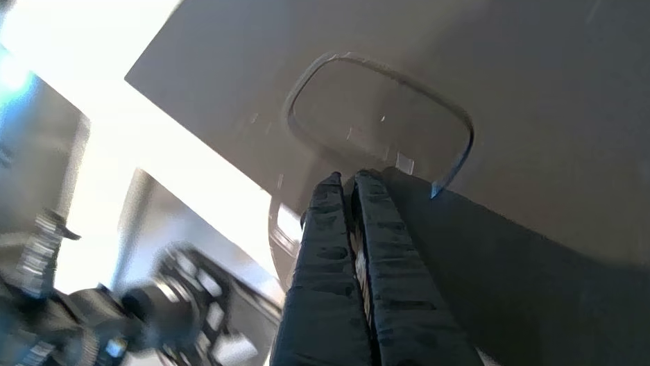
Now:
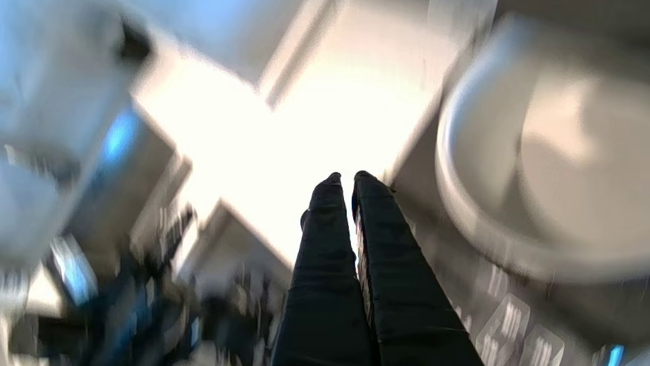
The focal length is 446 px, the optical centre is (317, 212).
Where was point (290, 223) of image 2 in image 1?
[215, 191]
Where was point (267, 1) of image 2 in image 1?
out of view
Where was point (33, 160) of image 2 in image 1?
out of view
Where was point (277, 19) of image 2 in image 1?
out of view
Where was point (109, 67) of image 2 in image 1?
out of view
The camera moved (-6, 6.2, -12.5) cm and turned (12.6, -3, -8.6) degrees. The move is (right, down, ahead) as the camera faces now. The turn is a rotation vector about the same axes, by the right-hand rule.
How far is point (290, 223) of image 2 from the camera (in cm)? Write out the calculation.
In image 1: (215, 191)
Lens distortion: small
Corrected for the turn = (215, 191) rotated by (-12.6, 3, 8.6) degrees = (235, 276)
Parallax in x = 235 - 290 = -55 px
Pixels from centre = 235 - 317 = -82 px
Depth = (focal length * move right - pixels from centre * move ahead) / parallax = (446 * (-6) - (-82) * (-12.5)) / (-55) = (-2676 - 1025) / (-55) = -3701 / (-55) = 67.3 cm
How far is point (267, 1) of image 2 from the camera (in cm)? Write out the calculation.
In image 1: out of view, so can't triangulate
Depth by eye ~ 68.9 cm
